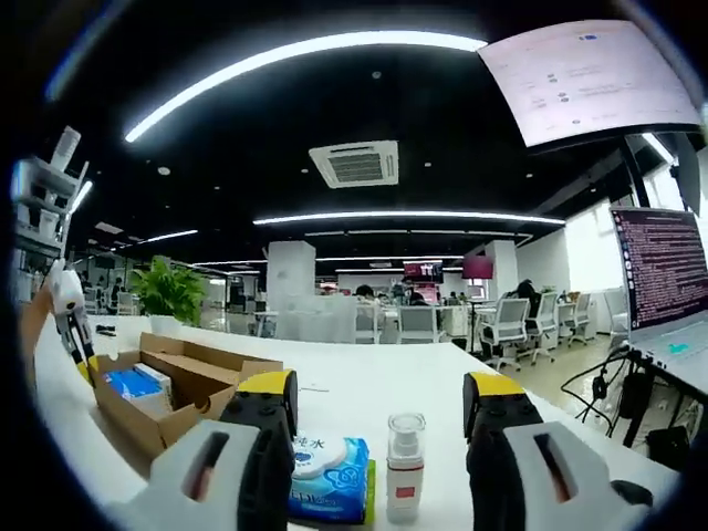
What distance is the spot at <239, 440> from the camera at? Around 4.4 centimetres.
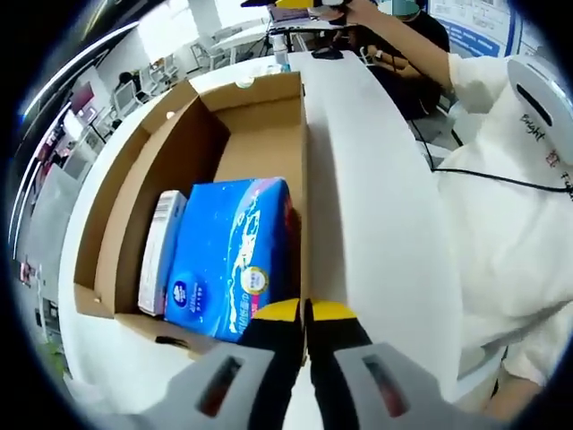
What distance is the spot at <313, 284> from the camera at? Around 15.6 centimetres.
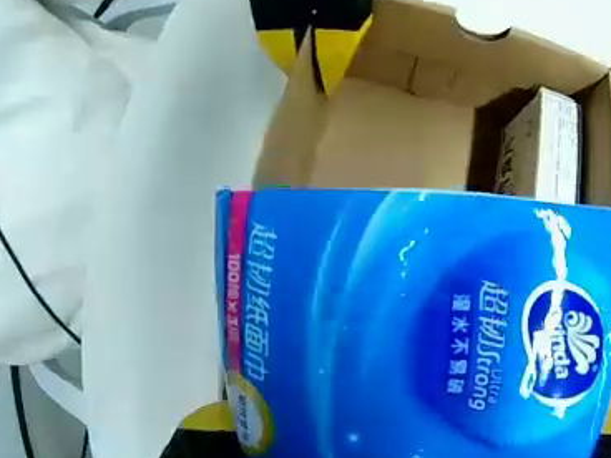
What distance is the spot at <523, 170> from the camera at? Around 15.7 centimetres.
